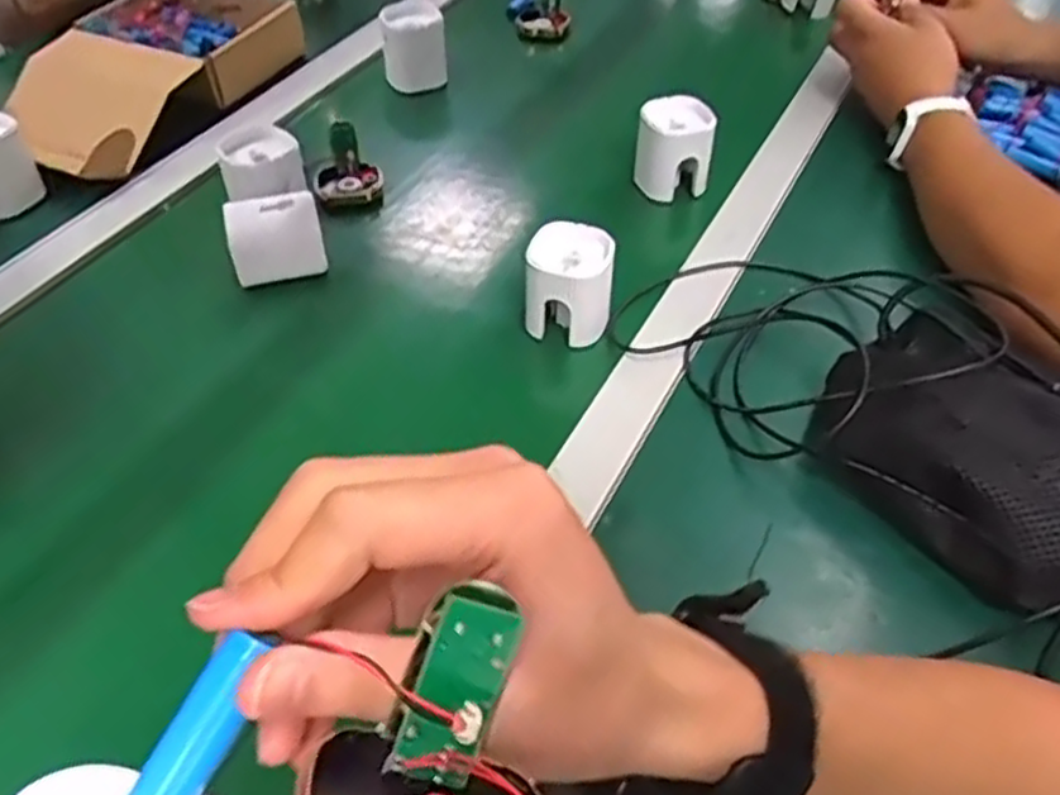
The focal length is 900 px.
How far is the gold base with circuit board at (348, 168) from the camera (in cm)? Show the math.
Edges: (347, 120), (347, 208)
Real span ≈ 7.3 cm
Span in pixels = 208 − 120 = 88 px
Distance from the camera = focal length × real span / span in pixels = 900 × 7.3 / 88 = 74.7 cm
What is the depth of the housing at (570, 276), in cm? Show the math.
Edges: (570, 221), (570, 347)
Real span ≈ 8.6 cm
Span in pixels = 347 − 221 = 126 px
Distance from the camera = focal length × real span / span in pixels = 900 × 8.6 / 126 = 61.4 cm
